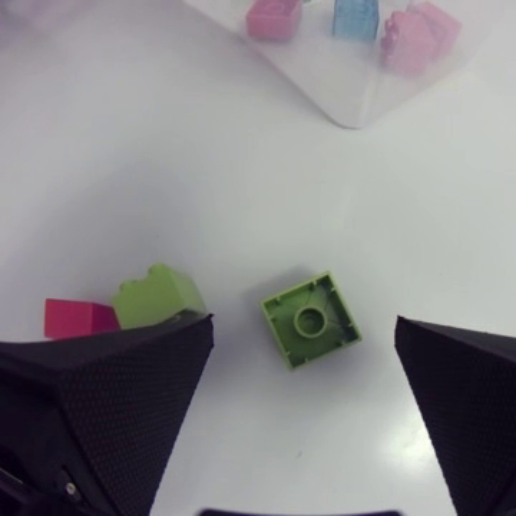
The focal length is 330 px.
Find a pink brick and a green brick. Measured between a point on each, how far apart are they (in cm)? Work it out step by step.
Pink brick: pixel (274, 15), depth ≈ 17.5 cm
Green brick: pixel (307, 313), depth ≈ 13.2 cm
Offset across the image ≈ 17.9 cm
Depth offset = 17.5 − 13.2 = 4.3 cm
Straight-line distance = √(offset across the image² + depth offset²) = √(17.9² + 4.3²) = 18.4 cm
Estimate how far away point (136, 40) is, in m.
0.206
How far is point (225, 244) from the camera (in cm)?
15.8
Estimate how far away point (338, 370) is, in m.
0.142
